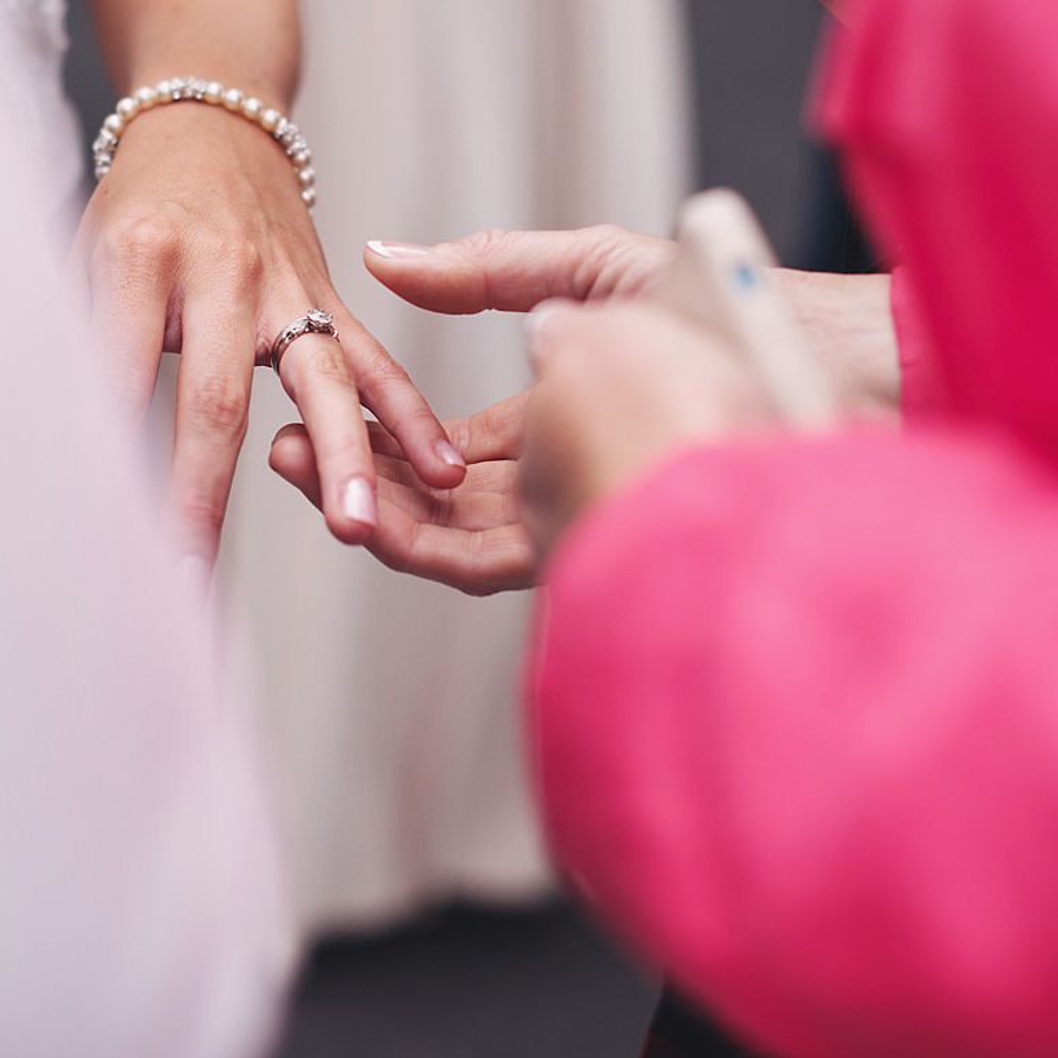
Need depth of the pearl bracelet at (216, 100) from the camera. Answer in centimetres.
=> 70.2 centimetres
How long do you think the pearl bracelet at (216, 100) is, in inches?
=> 2.4 inches
